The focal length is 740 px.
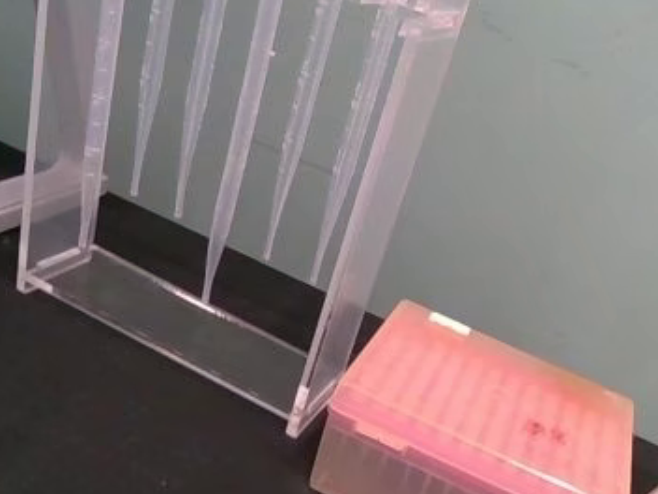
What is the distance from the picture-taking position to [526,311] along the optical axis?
0.731m

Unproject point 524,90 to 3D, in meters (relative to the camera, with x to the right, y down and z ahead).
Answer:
(0.174, -0.138, 0.651)

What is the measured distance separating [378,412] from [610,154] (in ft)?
1.507

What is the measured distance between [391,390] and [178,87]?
23.78 inches

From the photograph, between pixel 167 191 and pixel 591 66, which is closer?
pixel 591 66

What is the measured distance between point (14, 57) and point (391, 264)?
0.502m

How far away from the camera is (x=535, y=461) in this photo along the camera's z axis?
0.849 ft

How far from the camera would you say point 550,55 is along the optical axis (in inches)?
24.81

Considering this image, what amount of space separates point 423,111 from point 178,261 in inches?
7.64

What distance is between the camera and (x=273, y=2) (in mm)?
279

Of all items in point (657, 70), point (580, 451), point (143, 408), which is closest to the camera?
point (580, 451)

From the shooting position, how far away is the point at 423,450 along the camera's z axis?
0.267 metres

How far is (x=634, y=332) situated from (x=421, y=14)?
54.3cm

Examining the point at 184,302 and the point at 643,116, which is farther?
the point at 643,116

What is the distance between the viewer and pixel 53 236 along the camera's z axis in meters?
0.362

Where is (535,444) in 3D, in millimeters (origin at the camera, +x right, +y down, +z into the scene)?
(78, 74, 268)

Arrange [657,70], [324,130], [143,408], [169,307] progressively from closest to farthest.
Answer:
[143,408], [169,307], [657,70], [324,130]

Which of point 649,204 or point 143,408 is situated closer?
point 143,408

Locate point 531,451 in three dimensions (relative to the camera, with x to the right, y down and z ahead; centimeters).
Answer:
(7.5, 7.6, 26.3)

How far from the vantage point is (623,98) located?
2.028 feet

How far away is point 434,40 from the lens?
260 mm

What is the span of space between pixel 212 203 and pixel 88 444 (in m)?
0.573

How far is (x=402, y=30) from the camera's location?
0.825 feet
